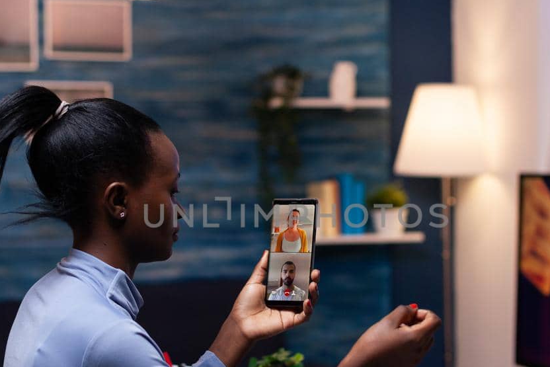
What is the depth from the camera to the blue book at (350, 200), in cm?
414.1
